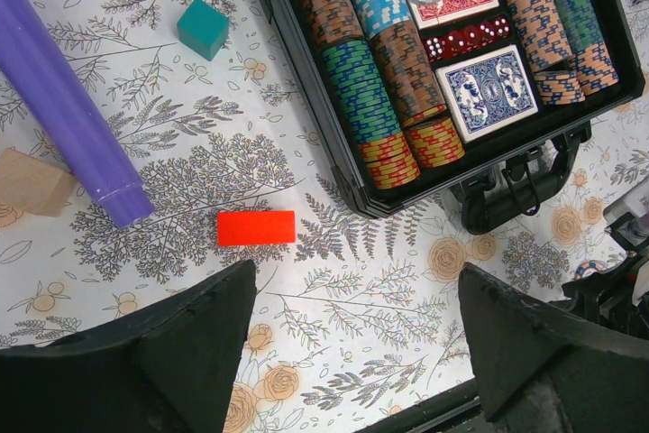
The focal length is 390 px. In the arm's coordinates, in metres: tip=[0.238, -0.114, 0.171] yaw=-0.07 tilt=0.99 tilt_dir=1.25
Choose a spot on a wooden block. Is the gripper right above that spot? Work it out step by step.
Wooden block: at (27, 184)
Spot straight below the gripper: (284, 258)
Gap right in the image ~ -0.153 m
Gap up in the image ~ 0.044 m
Image right, in the arm's axes = (cos(yaw), sin(yaw)) = (cos(-0.07), sin(-0.07)) = (0.998, -0.070)
Image up, in the arm's axes = (-sin(yaw), cos(yaw)) = (0.070, 0.998)
Move = gap right * image right + gap up * image up = -0.153 * (0.998, -0.070) + 0.044 * (0.070, 0.998) = (-0.150, 0.055) m
Goal = tip + move = (0.238, -0.114) + (-0.150, 0.055) = (0.088, -0.059) m
Length of the move = sqrt((-0.150)**2 + 0.055**2) = 0.160 m
Lined up (within 0.02 m)? 0.160 >= 0.02, so no
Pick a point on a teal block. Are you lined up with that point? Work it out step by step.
Teal block: at (202, 24)
Spot straight below the gripper: (284, 258)
Gap right in the image ~ -0.063 m
Gap up in the image ~ 0.159 m
Image right, in the arm's axes = (cos(yaw), sin(yaw)) = (cos(-0.07), sin(-0.07)) = (0.998, -0.070)
Image up, in the arm's axes = (-sin(yaw), cos(yaw)) = (0.070, 0.998)
Move = gap right * image right + gap up * image up = -0.063 * (0.998, -0.070) + 0.159 * (0.070, 0.998) = (-0.052, 0.163) m
Goal = tip + move = (0.238, -0.114) + (-0.052, 0.163) = (0.186, 0.049) m
Length of the move = sqrt((-0.052)**2 + 0.163**2) = 0.171 m
Lined up (within 0.02 m)? 0.171 >= 0.02, so no
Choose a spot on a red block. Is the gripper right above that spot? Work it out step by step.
Red block: at (244, 227)
Spot straight below the gripper: (284, 258)
Gap right in the image ~ -0.032 m
Gap up in the image ~ 0.023 m
Image right, in the arm's axes = (cos(yaw), sin(yaw)) = (cos(-0.07), sin(-0.07)) = (0.998, -0.070)
Image up, in the arm's axes = (-sin(yaw), cos(yaw)) = (0.070, 0.998)
Move = gap right * image right + gap up * image up = -0.032 * (0.998, -0.070) + 0.023 * (0.070, 0.998) = (-0.030, 0.025) m
Goal = tip + move = (0.238, -0.114) + (-0.030, 0.025) = (0.208, -0.089) m
Length of the move = sqrt((-0.030)**2 + 0.025**2) = 0.039 m
Lined up (within 0.02 m)? 0.039 >= 0.02, so no
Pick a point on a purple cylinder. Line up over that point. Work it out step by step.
Purple cylinder: at (13, 36)
Spot straight below the gripper: (284, 258)
Gap right in the image ~ -0.161 m
Gap up in the image ~ 0.128 m
Image right, in the arm's axes = (cos(yaw), sin(yaw)) = (cos(-0.07), sin(-0.07)) = (0.998, -0.070)
Image up, in the arm's axes = (-sin(yaw), cos(yaw)) = (0.070, 0.998)
Move = gap right * image right + gap up * image up = -0.161 * (0.998, -0.070) + 0.128 * (0.070, 0.998) = (-0.152, 0.139) m
Goal = tip + move = (0.238, -0.114) + (-0.152, 0.139) = (0.086, 0.025) m
Length of the move = sqrt((-0.152)**2 + 0.139**2) = 0.206 m
Lined up to begin with (within 0.02 m)? 0.206 >= 0.02, so no
